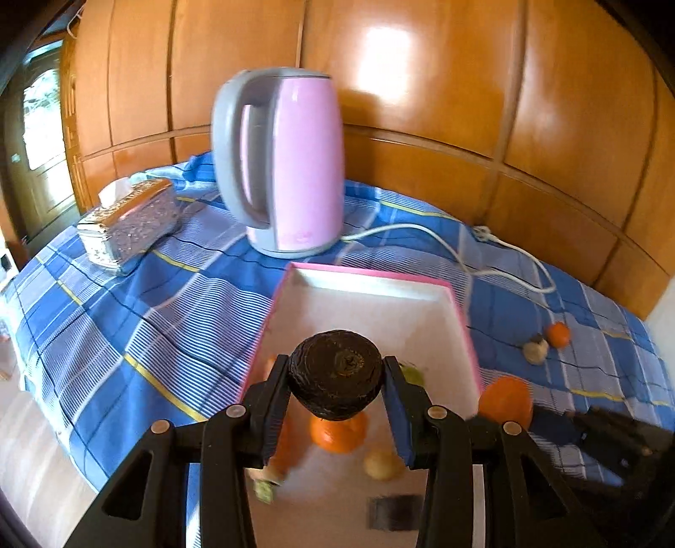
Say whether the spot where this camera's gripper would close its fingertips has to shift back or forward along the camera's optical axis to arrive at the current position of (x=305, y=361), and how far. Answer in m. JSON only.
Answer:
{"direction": "back", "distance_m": 0.025}

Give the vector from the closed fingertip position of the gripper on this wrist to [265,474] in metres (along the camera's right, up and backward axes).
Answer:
(-0.044, -0.080, -0.001)

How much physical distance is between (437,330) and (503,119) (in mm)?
399

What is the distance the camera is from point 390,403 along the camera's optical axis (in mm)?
96

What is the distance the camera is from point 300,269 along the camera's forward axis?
293 millimetres

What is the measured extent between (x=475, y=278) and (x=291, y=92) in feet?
1.061

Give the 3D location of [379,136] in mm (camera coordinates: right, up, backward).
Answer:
(81, 290, -410)

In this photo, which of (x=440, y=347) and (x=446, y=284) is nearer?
(x=440, y=347)

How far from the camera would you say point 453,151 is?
0.385 m

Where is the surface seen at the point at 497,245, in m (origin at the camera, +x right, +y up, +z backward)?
(0.315, 0.092, -0.426)

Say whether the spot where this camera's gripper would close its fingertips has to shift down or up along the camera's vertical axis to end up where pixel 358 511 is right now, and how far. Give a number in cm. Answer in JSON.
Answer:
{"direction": "down", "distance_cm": 11.7}

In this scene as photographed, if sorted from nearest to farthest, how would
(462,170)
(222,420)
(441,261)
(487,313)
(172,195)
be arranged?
(222,420) < (487,313) < (441,261) < (172,195) < (462,170)

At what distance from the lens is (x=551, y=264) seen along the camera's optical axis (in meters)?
0.433

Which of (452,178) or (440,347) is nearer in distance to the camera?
(440,347)

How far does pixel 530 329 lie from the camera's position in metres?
0.283

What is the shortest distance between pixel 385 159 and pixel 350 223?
0.151 m

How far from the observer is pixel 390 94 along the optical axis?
35.0 cm

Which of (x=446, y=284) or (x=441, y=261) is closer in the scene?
(x=446, y=284)

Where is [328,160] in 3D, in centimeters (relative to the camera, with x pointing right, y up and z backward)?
(-0.8, 15.9, -28.1)

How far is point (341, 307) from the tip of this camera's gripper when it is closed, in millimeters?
153

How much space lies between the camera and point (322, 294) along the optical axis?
294 mm

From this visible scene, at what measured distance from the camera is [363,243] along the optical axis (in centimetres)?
37.2

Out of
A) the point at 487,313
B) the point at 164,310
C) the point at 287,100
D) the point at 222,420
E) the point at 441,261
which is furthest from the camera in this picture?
the point at 441,261

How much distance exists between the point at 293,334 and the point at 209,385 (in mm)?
95

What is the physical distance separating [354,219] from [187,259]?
286mm

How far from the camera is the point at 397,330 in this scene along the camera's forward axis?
0.263 metres

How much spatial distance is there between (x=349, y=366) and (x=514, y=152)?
0.491 metres
